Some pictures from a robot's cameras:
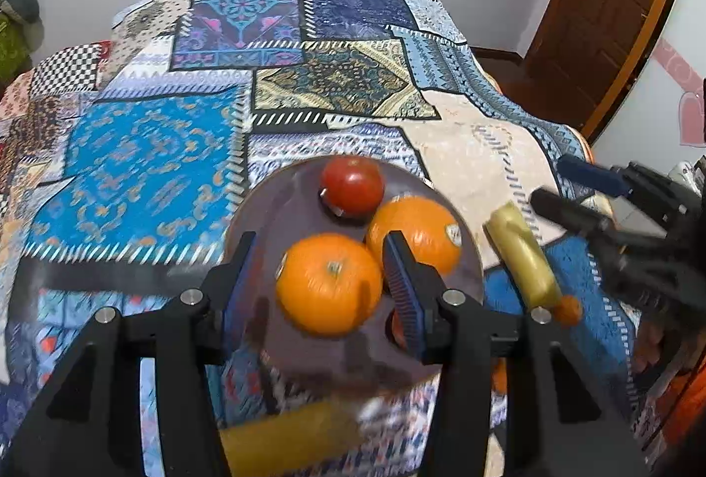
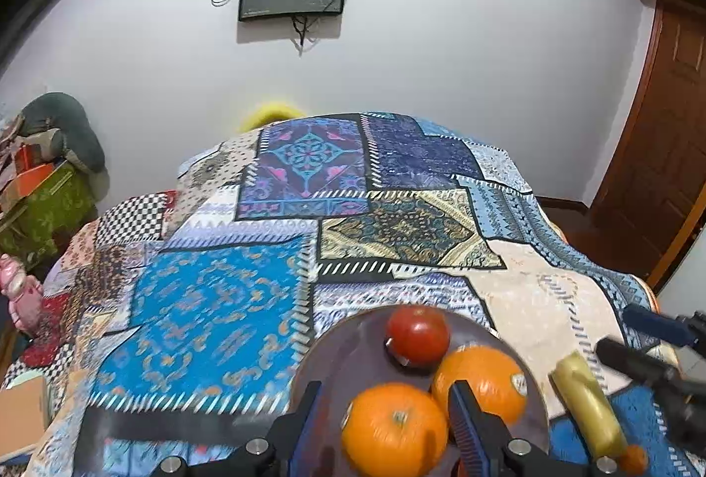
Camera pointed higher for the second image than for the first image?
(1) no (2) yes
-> 2
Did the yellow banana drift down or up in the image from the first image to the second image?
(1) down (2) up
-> 1
